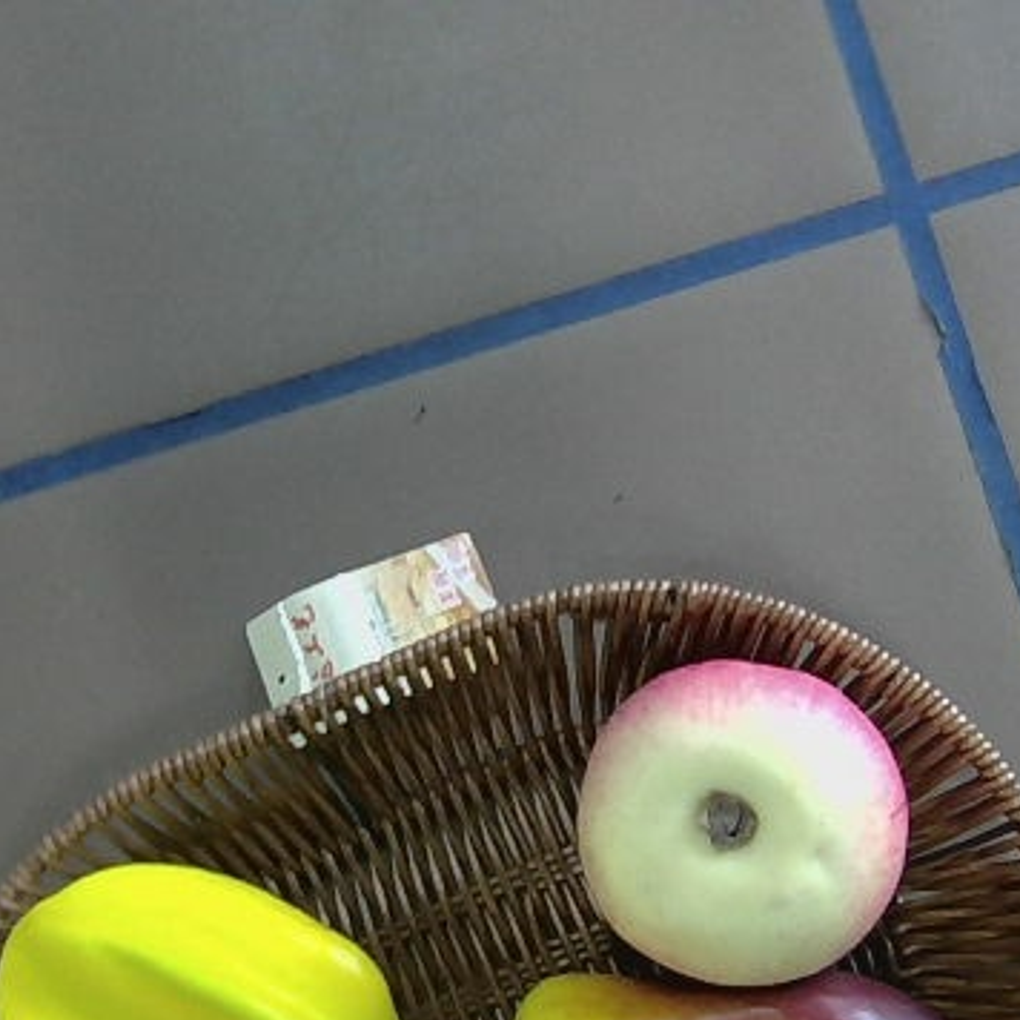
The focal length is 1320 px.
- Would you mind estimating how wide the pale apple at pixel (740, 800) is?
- About 7.9cm
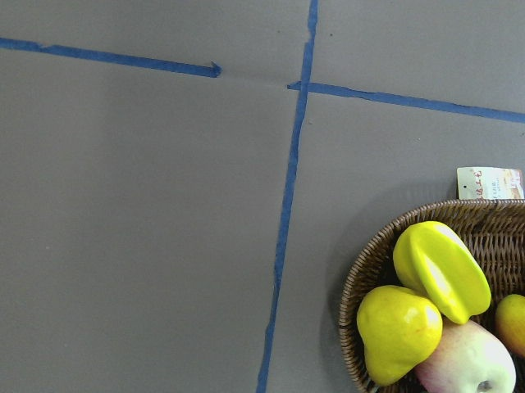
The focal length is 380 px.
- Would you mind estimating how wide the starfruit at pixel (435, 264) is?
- About 5.6cm
